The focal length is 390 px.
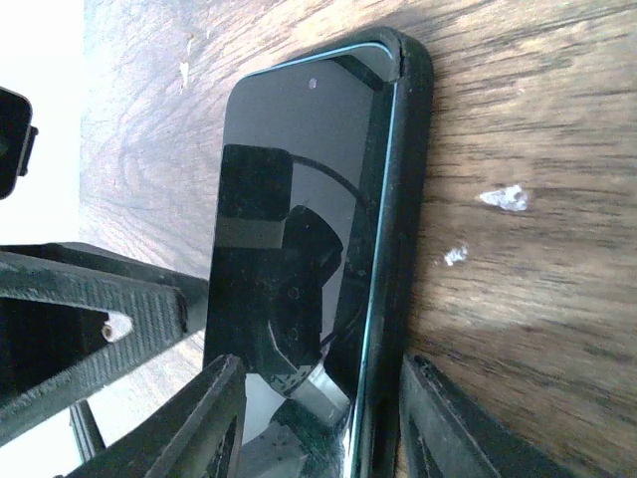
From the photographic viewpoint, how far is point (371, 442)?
0.303 feet

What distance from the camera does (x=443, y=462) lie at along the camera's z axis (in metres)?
0.07

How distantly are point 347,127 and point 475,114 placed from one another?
0.03 m

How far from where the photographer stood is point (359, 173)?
3.64 inches

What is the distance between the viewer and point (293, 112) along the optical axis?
11.2 cm

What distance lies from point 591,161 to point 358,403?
0.07m

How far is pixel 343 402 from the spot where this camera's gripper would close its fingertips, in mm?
8

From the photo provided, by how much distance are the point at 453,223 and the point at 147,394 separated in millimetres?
266

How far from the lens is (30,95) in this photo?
49.7cm

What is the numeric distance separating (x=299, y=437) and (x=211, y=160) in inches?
5.25

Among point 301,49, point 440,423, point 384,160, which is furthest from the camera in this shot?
point 301,49

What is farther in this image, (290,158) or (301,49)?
(301,49)

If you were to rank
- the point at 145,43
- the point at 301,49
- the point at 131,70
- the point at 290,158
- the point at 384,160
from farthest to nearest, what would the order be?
the point at 131,70
the point at 145,43
the point at 301,49
the point at 290,158
the point at 384,160

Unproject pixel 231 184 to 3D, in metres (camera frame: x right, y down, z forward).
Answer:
(-0.030, -0.019, 0.136)

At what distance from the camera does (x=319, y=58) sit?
10.4cm

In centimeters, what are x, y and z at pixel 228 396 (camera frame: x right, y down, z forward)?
(-1.8, 3.3, 8.1)

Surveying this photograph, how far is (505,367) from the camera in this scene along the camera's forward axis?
81mm

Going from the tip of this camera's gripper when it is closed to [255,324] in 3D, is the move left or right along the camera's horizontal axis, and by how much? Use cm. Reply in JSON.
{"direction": "left", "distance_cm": 2.1}

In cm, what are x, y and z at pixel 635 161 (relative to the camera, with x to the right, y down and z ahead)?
(5.3, -1.3, 6.4)

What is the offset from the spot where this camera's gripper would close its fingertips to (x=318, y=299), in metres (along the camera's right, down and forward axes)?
(-0.001, -0.019, 0.007)

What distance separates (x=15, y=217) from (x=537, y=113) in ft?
2.02

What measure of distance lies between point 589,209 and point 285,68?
8.8cm

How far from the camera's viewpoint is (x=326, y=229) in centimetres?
10.1

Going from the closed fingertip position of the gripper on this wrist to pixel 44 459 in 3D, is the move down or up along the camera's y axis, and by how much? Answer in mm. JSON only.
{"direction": "down", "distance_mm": 296}

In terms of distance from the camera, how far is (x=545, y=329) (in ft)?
0.24

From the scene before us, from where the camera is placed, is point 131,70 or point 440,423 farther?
point 131,70

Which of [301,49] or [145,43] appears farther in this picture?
[145,43]
